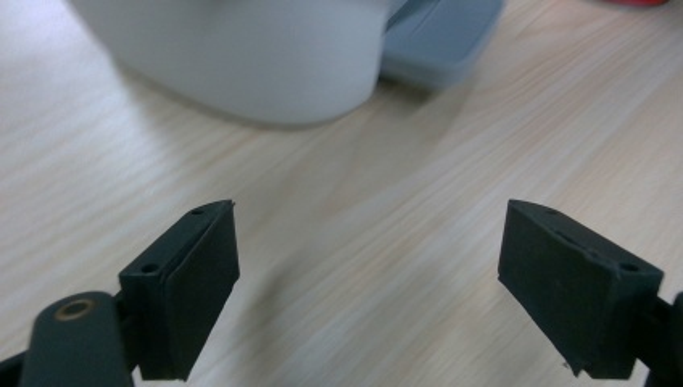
Operator: How much depth separates the spot at (260, 83) from the spot at (638, 79) in centimetres? Answer in a sentence.
Robot: Along the optical axis, the spot at (638, 79) lies beyond the spot at (260, 83) by 3.9 cm.
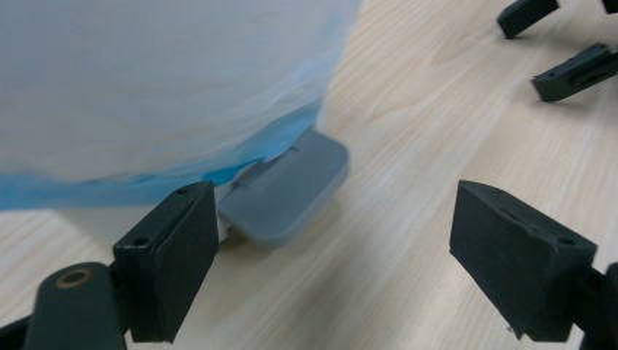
Operator: How much depth separates the spot at (341, 266) from the spot at (577, 158) in centimetres? Answer in a sentence.
Robot: Along the optical axis, the spot at (577, 158) lies beyond the spot at (341, 266) by 3.1 cm.
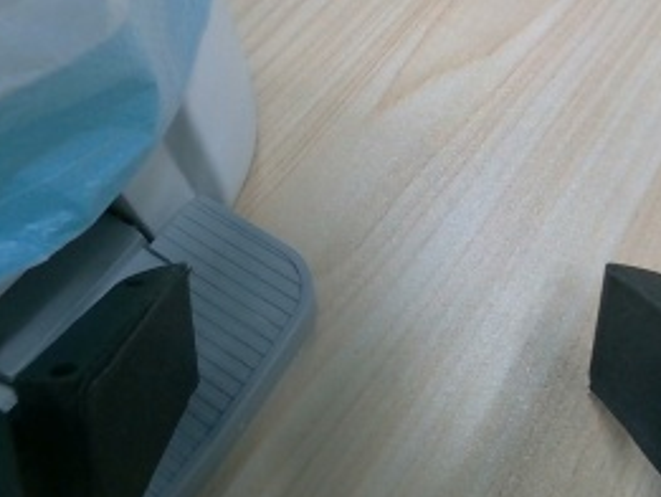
Operator: How much depth separates the spot at (140, 313) from the spot at (386, 6) in centimetres? Answer in a sentence.
Robot: Along the optical axis, the spot at (386, 6) lies beyond the spot at (140, 313) by 10.0 cm.
